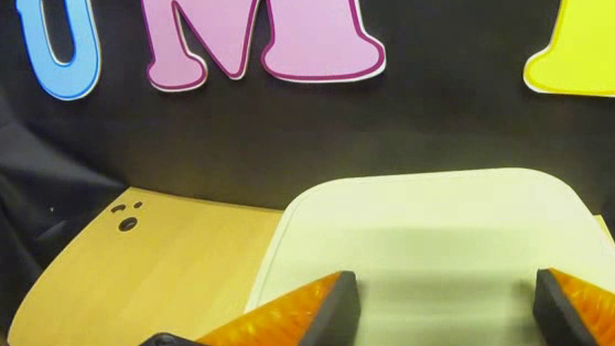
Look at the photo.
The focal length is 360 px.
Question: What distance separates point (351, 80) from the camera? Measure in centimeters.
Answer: 40.5

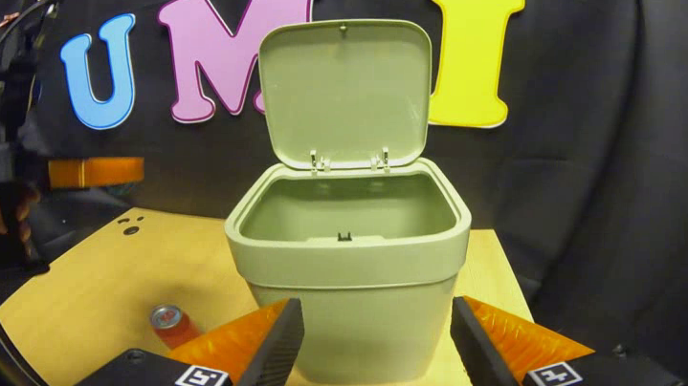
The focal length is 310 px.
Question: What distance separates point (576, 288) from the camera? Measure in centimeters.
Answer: 56.7

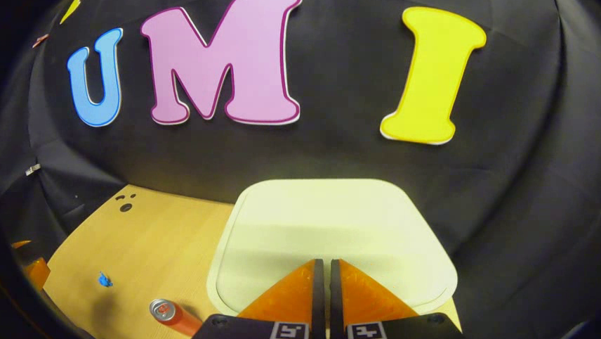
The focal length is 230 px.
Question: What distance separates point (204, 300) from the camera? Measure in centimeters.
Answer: 37.7

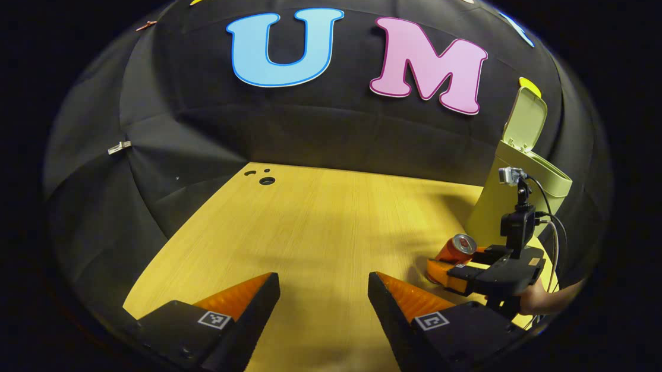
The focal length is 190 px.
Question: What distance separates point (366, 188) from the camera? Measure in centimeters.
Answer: 57.7

